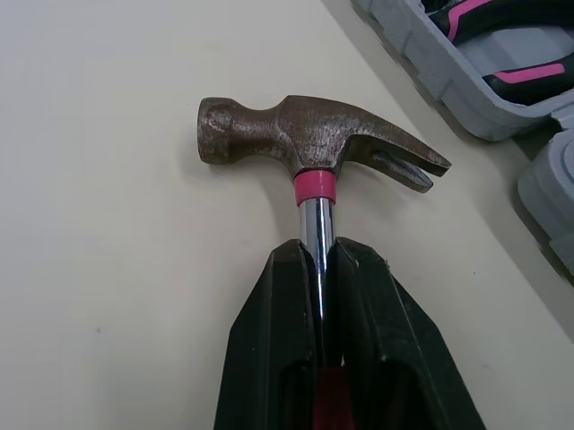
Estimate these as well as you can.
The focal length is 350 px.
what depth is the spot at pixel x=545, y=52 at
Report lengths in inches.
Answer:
About 5.5 inches
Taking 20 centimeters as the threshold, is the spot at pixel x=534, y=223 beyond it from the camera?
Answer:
No
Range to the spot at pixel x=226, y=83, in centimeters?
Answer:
About 13.3 centimeters
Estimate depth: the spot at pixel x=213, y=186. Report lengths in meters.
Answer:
About 0.116 meters
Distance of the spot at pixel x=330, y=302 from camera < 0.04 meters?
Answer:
No
